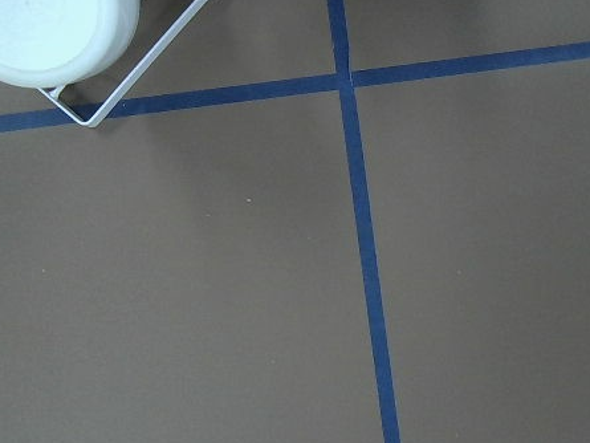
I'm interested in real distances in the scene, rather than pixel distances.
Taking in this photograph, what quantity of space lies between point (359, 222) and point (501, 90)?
11.8 centimetres

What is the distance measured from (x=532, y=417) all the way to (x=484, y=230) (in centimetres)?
12.2

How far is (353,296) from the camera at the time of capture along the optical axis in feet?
1.227

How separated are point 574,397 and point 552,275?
79mm

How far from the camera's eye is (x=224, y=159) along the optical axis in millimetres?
365

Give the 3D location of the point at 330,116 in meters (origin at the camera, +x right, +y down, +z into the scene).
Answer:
(0.021, -0.063, 0.366)

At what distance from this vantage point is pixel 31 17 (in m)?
0.204

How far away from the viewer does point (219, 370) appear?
1.225ft

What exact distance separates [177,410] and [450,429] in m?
0.167

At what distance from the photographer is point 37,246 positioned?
1.195ft

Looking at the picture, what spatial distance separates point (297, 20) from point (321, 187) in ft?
0.326

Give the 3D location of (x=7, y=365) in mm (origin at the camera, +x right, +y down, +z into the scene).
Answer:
(-168, 84, 368)

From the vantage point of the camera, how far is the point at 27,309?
1.202ft

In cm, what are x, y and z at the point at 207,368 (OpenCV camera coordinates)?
(-5.2, 8.8, 37.3)

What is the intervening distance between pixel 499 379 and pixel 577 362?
0.051 metres

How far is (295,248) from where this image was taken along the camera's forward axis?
1.215 feet

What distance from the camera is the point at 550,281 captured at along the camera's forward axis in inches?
14.89

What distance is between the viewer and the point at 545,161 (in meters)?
0.373
